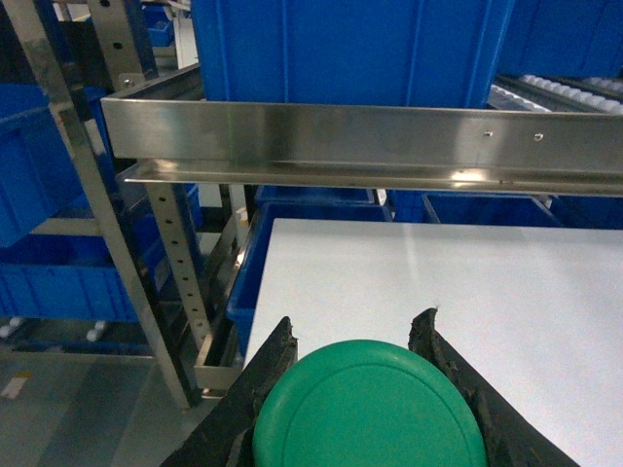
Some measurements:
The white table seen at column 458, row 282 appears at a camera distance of 18.4 in.
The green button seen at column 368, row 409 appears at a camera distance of 2.6 in.
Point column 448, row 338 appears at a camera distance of 16.0 in.
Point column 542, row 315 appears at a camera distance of 17.0 in.
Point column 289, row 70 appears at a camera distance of 16.2 in.
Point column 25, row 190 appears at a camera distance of 22.7 in.
